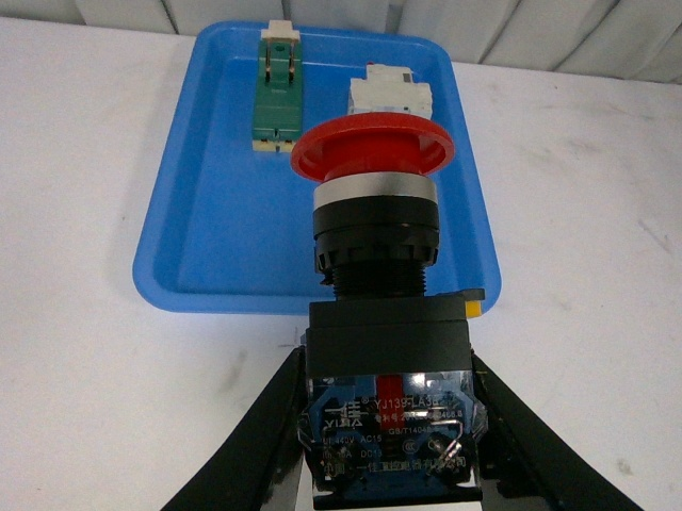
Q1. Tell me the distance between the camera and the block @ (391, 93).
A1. 392 millimeters

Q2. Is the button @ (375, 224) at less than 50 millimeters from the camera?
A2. no

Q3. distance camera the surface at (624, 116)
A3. 476 millimeters

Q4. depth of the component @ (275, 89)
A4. 387 millimeters

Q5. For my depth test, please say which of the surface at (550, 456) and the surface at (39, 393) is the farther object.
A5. the surface at (39, 393)

